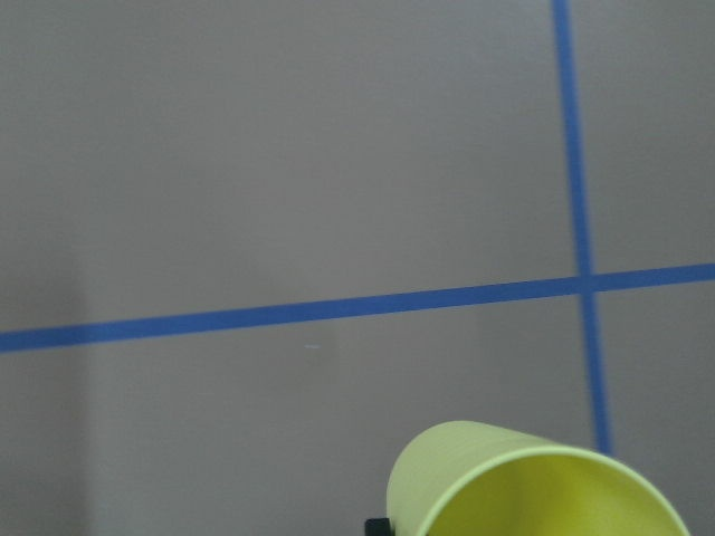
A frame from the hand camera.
**Report the depth value at pixel (550, 371).
[A] 0.433 m
[B] 0.297 m
[C] 0.630 m**
[B]

**Report the depth value at pixel (267, 386).
[A] 0.097 m
[B] 0.276 m
[C] 0.464 m
[D] 0.164 m**
[B]

**How far into the scene is pixel (521, 249), counting from the camera?
[A] 0.173 m
[B] 0.293 m**
[B]

**How far apart are pixel (521, 249) and pixel (550, 371) in real space, point to point?
[A] 0.072 m
[B] 0.162 m
[C] 0.242 m
[D] 0.108 m**
[A]

**Give me the range from the camera to pixel (428, 367).
[A] 0.287 m
[B] 0.204 m**
[A]

